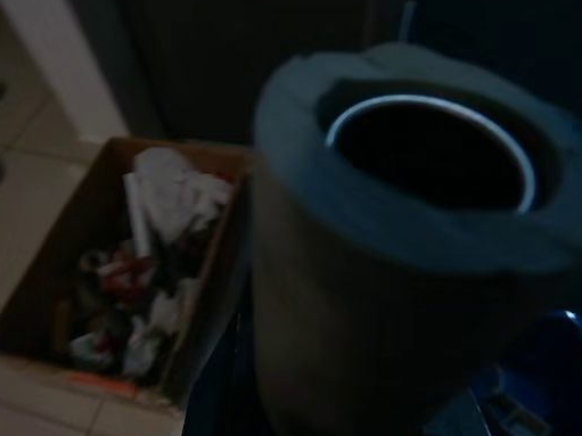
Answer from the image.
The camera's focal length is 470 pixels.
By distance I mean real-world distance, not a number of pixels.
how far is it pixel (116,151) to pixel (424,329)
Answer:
around 1.001 metres
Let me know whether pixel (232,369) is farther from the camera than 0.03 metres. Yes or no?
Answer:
yes
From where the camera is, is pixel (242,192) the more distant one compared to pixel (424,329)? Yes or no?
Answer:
yes
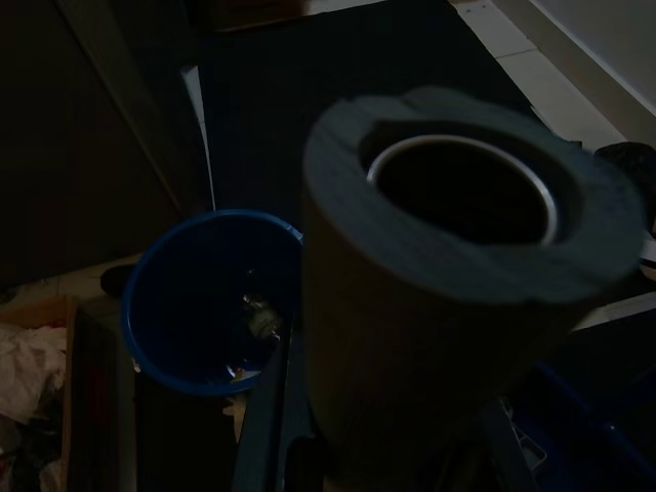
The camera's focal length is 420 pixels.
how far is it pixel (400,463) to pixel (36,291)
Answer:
around 1.078 metres
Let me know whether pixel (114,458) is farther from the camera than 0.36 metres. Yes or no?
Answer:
yes
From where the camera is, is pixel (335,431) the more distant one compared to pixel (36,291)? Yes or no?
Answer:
no
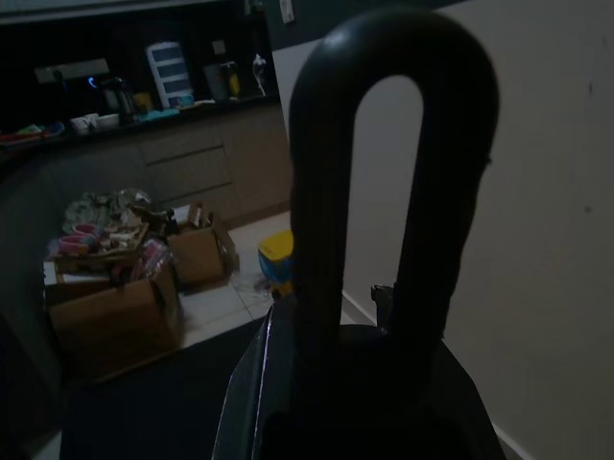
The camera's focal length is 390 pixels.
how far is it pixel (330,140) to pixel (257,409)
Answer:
around 0.047 metres
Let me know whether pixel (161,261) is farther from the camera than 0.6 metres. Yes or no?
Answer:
yes
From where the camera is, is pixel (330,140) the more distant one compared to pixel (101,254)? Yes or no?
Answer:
no
